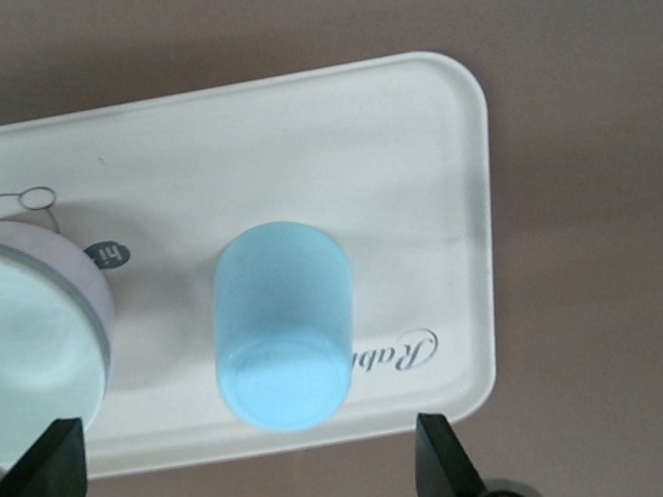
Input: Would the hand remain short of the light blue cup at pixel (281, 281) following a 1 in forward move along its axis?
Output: yes
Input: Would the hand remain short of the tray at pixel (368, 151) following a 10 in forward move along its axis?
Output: no
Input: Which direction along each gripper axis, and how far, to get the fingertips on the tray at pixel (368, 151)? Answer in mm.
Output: right 50 mm, up 83 mm, forward 122 mm
